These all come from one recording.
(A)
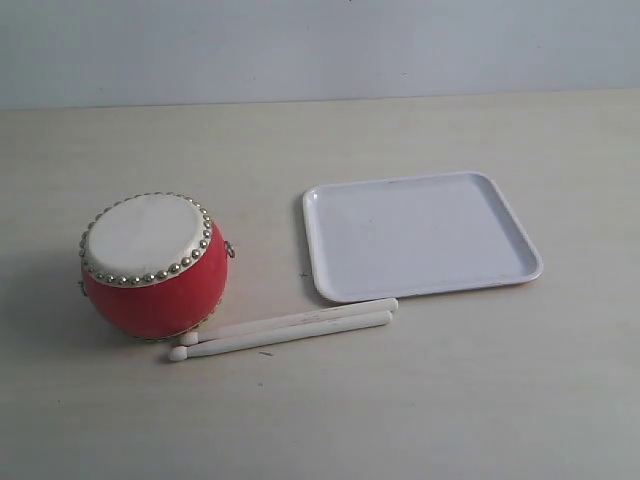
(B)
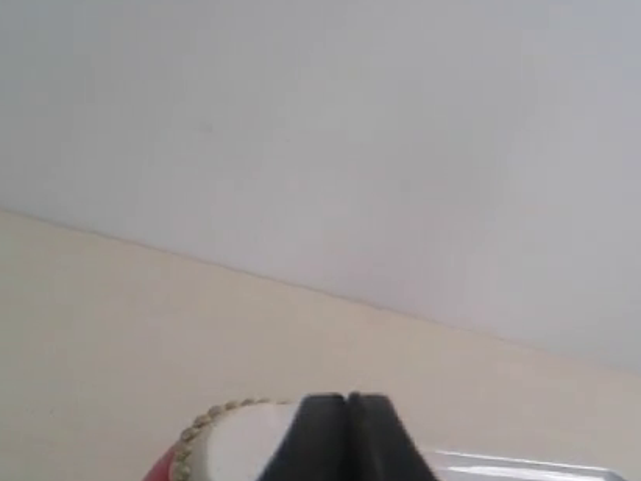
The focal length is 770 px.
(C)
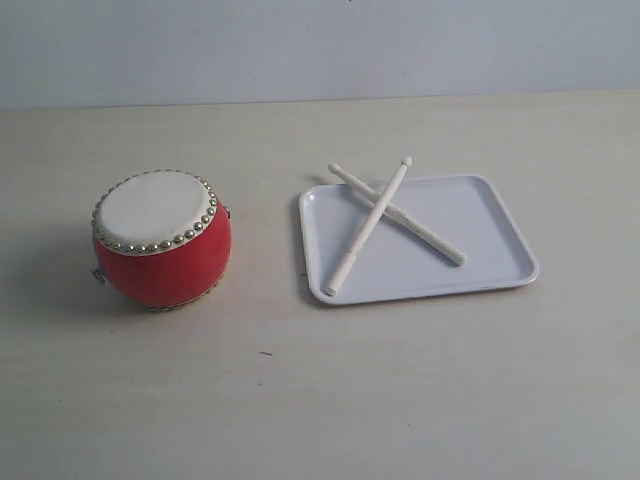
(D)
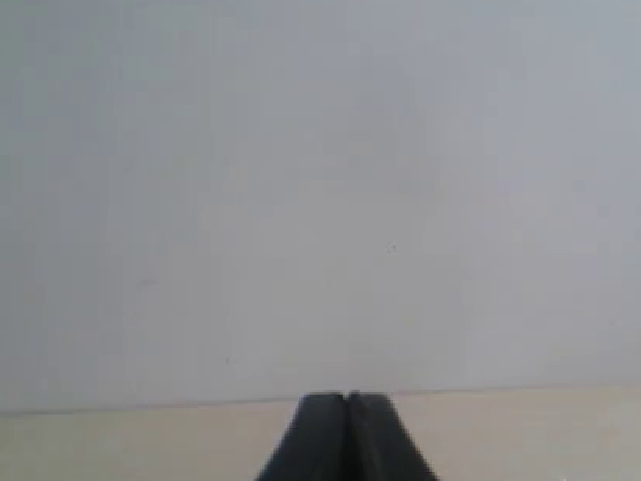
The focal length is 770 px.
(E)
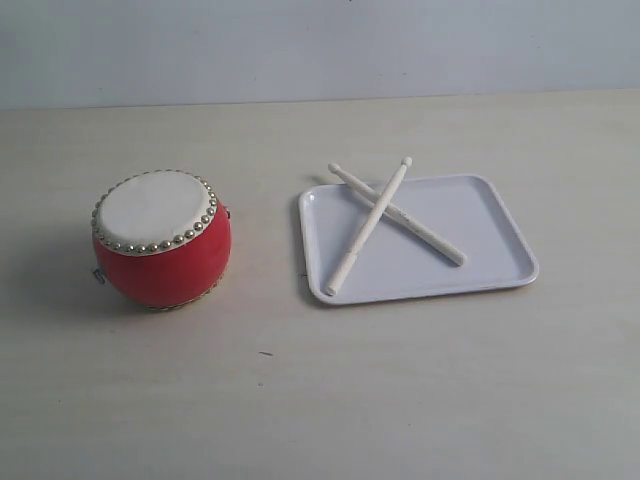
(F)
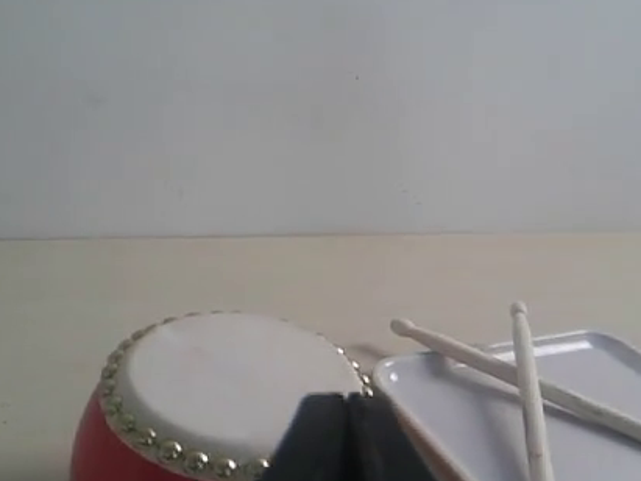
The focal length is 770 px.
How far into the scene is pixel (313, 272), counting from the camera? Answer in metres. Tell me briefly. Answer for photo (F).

Around 0.711 m.

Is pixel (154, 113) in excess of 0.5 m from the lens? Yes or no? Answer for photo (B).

yes

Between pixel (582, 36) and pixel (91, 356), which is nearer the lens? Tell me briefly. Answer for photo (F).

Pixel (91, 356).

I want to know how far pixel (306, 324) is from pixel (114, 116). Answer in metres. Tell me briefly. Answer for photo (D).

About 0.271 m apart.

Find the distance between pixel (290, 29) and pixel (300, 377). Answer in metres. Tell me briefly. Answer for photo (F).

About 0.415 m, straight-line.

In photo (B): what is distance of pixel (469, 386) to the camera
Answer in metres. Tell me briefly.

0.736 m or so.

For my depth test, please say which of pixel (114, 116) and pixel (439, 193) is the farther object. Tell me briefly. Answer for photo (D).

Pixel (439, 193) sits farther back.

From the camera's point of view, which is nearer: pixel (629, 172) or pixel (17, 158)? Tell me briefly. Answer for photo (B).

Should be pixel (17, 158).

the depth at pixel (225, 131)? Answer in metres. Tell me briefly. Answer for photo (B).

Its depth is about 0.686 m.

